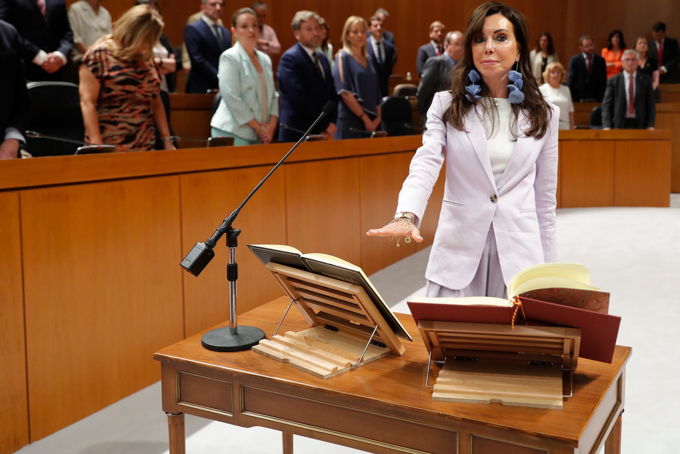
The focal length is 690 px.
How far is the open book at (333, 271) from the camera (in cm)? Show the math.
Endpoints: (247, 246), (407, 332)
Real size ≈ 35.3 cm
Size in pixels = √((407 − 247)² + (332 − 246)²) = 182 px
Depth = focal length × real size ÷ size in pixels = 690 × 35.3 ÷ 182 = 133.8 cm
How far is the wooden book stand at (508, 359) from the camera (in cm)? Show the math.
Endpoints: (417, 327), (581, 337)
Real size ≈ 29.2 cm
Size in pixels = √((581 − 417)² + (337 − 327)²) = 164 px
Depth = focal length × real size ÷ size in pixels = 690 × 29.2 ÷ 164 = 122.9 cm
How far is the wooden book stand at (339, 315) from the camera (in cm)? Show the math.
Endpoints: (266, 265), (404, 351)
Real size ≈ 33.5 cm
Size in pixels = √((404 − 266)² + (351 − 265)²) = 163 px
Depth = focal length × real size ÷ size in pixels = 690 × 33.5 ÷ 163 = 141.8 cm
